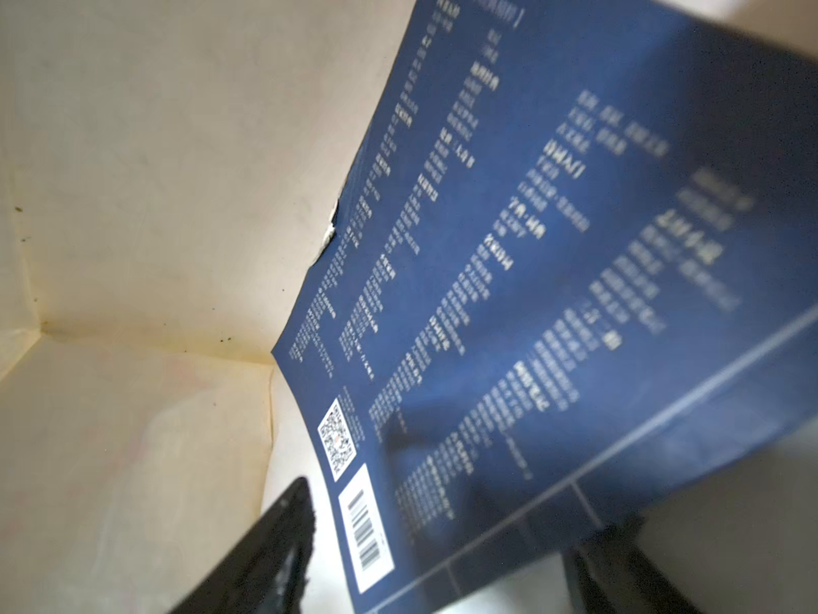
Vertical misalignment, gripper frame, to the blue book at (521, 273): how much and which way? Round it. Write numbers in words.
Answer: Up by five centimetres.
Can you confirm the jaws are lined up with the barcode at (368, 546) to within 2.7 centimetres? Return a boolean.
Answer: False
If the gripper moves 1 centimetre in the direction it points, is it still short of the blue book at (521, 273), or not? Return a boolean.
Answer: True
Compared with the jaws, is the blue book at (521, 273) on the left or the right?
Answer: Right.
